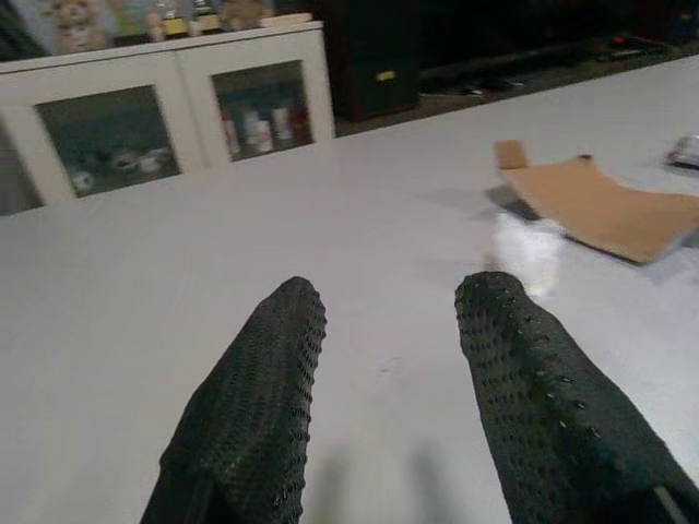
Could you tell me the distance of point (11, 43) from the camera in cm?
107.1

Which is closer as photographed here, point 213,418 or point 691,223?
point 213,418

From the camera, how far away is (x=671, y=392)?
0.753 ft

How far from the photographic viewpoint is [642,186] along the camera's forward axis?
1.503 feet

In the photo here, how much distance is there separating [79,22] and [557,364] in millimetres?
1358

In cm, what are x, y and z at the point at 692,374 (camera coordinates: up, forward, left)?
(-6.2, 23.8, -18.6)

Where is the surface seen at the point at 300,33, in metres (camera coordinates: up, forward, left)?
(0.543, 1.040, 0.120)

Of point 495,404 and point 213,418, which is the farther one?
point 495,404

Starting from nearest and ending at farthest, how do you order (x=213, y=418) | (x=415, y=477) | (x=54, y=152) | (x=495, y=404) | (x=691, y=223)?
(x=213, y=418), (x=495, y=404), (x=415, y=477), (x=691, y=223), (x=54, y=152)

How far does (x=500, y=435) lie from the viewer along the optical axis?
0.261ft

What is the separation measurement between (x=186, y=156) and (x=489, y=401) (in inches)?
41.92

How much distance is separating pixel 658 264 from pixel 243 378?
0.36 m

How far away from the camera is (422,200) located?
48.4 centimetres

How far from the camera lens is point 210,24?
3.902 ft

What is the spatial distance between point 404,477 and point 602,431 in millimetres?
171

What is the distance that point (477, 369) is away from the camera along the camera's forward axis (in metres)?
0.09

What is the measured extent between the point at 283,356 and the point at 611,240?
14.51 inches

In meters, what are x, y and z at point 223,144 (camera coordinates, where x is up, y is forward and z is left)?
(0.281, 1.055, 0.307)

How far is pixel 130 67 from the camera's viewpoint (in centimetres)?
91.8

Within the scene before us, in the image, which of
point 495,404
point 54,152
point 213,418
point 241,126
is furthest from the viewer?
point 241,126

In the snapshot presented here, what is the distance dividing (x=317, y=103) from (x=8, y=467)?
1026 mm

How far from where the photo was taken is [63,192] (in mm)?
950

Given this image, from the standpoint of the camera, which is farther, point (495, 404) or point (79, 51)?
point (79, 51)
